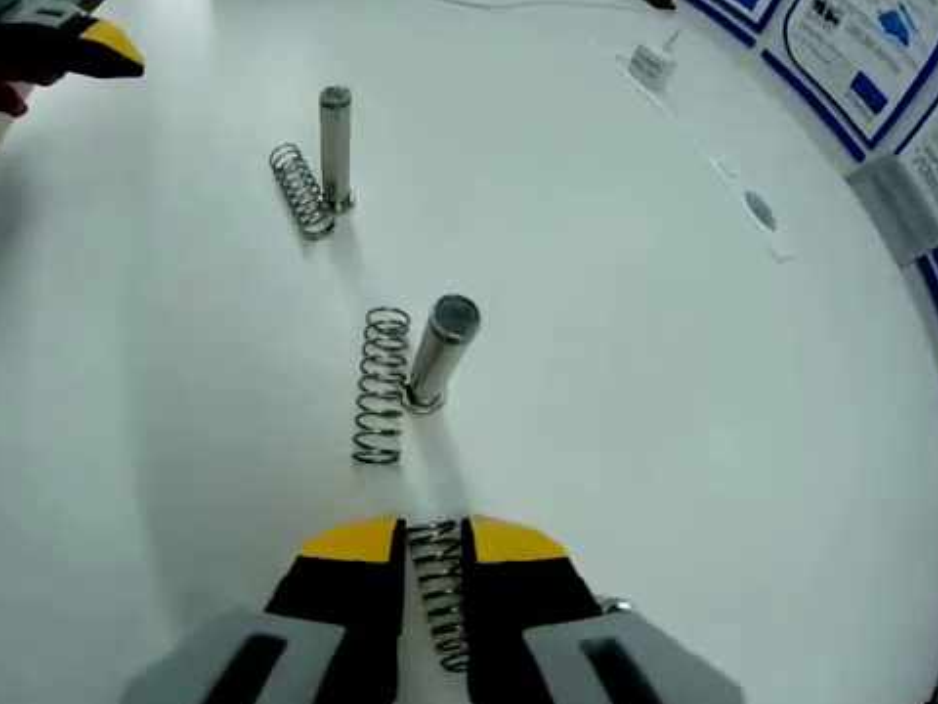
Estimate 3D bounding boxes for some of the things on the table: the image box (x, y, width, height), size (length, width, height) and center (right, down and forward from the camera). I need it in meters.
- metal pin: [405, 295, 76, 120], [0.012, 0.011, 0.059], [-0.010, 0.005, 0.116] m

